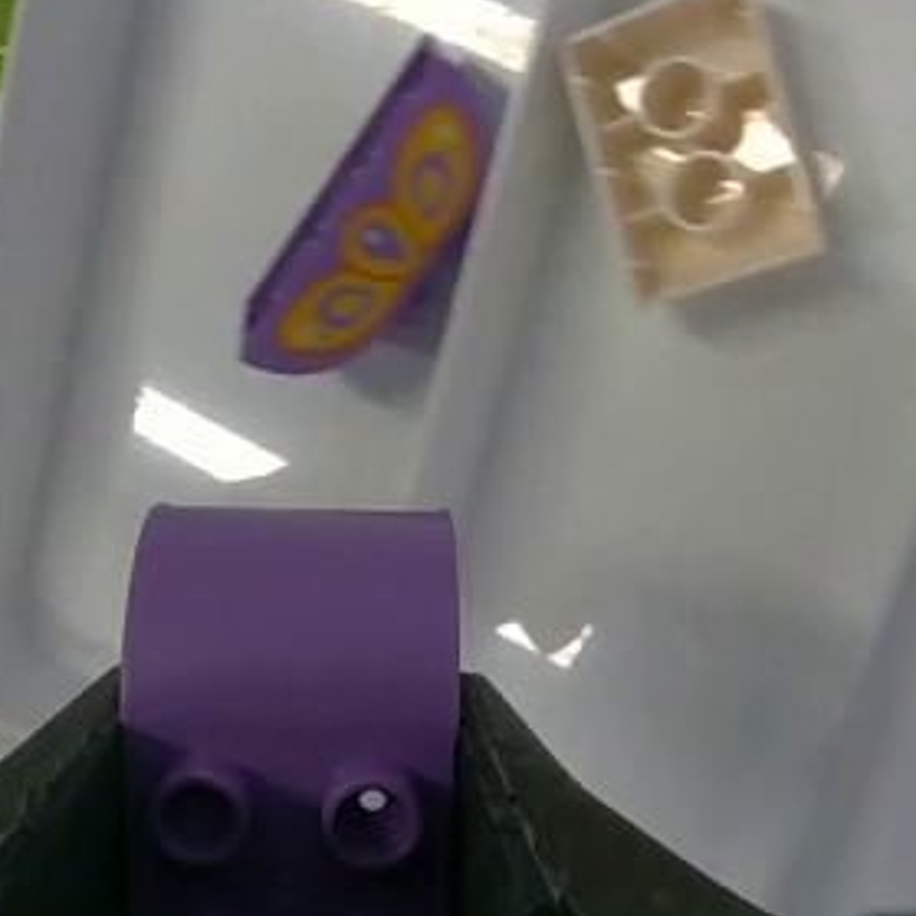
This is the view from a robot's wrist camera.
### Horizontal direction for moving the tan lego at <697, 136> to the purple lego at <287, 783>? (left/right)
Left.

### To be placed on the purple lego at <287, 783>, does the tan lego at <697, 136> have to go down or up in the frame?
Down.

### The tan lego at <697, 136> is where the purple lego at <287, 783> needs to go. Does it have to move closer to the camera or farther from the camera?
Farther.

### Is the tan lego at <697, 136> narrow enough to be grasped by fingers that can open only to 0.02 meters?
No.

